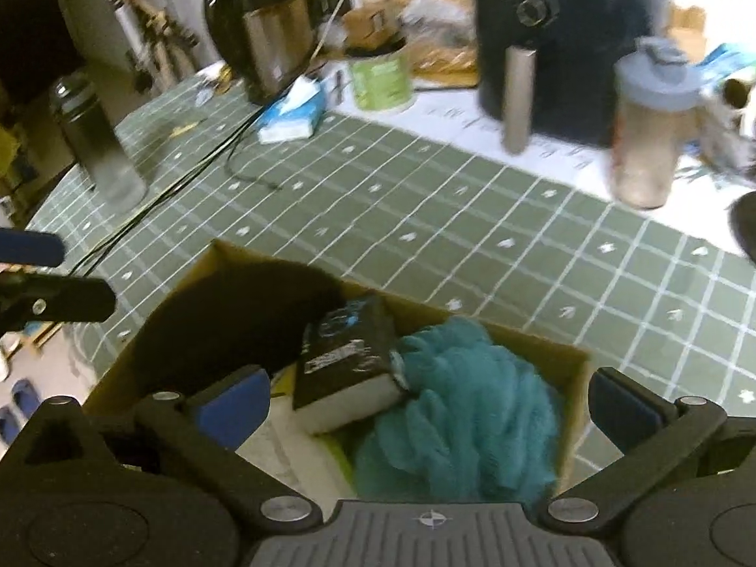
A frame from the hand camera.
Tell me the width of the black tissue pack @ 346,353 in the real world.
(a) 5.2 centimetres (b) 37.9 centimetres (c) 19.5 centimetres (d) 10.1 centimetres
a
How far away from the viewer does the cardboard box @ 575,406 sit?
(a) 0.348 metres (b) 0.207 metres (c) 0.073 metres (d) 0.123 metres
b
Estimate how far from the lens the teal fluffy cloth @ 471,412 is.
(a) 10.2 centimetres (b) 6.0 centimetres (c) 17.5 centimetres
c
